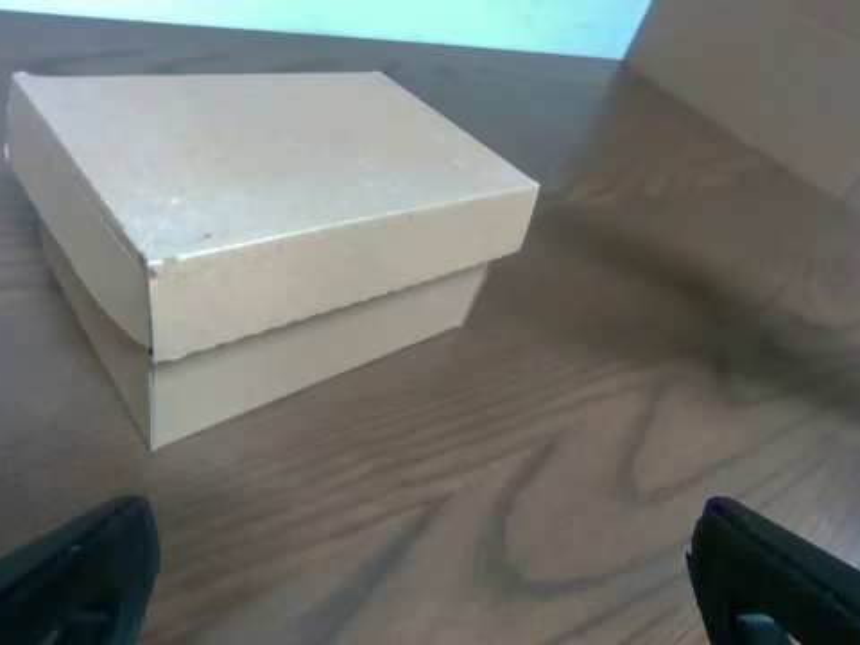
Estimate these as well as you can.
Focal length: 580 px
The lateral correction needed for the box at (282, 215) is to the left.
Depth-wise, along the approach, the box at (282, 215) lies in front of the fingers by 136 mm.
